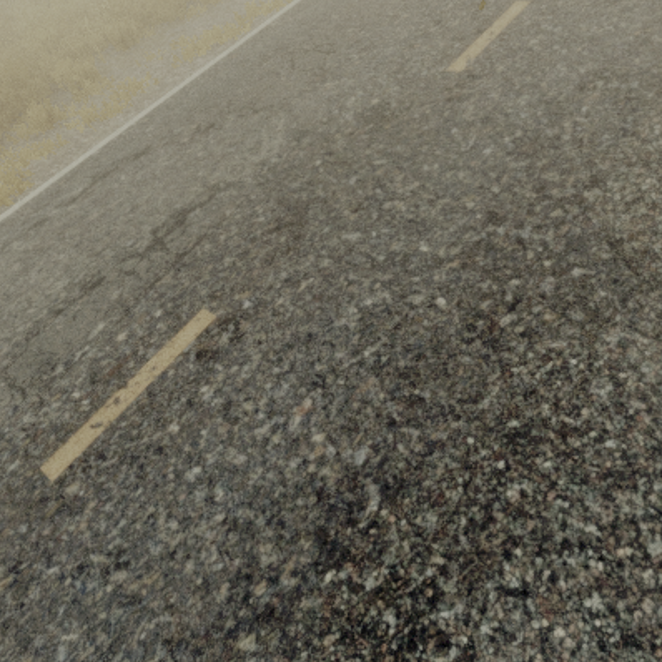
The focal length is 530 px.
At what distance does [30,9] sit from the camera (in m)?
10.8

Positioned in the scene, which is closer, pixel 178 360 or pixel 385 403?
pixel 385 403

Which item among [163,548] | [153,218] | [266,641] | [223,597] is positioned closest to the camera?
[266,641]

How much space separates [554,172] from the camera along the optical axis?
4007mm

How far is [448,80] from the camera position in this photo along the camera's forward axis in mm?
5192

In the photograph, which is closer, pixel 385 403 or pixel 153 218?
pixel 385 403

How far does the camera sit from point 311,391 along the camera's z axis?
339cm

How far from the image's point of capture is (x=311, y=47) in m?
6.62

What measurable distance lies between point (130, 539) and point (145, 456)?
51cm

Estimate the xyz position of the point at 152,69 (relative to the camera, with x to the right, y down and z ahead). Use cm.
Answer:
(-265, -394, 821)

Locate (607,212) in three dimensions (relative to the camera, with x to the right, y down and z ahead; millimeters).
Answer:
(1978, -849, 3640)

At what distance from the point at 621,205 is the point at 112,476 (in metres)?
3.87

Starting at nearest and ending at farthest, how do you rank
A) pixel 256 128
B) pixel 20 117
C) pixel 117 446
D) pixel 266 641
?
pixel 266 641 < pixel 117 446 < pixel 256 128 < pixel 20 117

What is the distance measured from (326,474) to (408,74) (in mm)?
4359

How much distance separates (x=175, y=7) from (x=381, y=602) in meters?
9.95

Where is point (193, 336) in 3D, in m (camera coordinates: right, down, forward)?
(-0.99, 0.04, 3.98)

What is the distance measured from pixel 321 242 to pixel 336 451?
1.81 meters

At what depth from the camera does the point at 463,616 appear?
95.9 inches

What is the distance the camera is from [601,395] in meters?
2.87

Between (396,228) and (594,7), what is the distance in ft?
11.9

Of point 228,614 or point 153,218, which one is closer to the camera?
point 228,614

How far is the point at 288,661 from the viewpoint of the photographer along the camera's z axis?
253 cm

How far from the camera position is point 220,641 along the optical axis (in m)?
2.66
